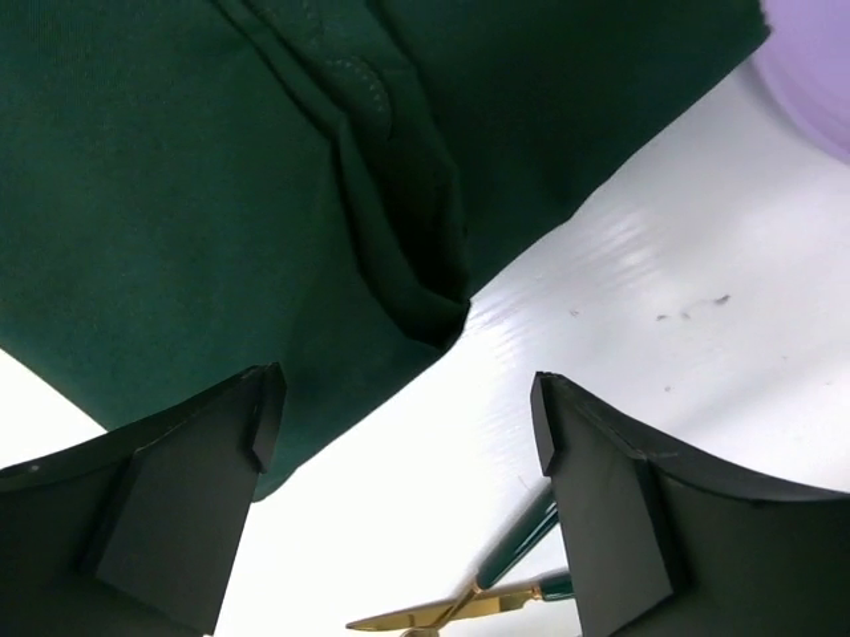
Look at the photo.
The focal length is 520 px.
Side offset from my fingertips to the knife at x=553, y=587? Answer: Around 7.8 cm to the right.
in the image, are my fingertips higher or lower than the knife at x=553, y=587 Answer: In the image, the fingertips appear higher than the knife at x=553, y=587.
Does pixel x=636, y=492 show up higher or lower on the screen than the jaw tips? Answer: In the camera image, pixel x=636, y=492 appears lower than the jaw tips.
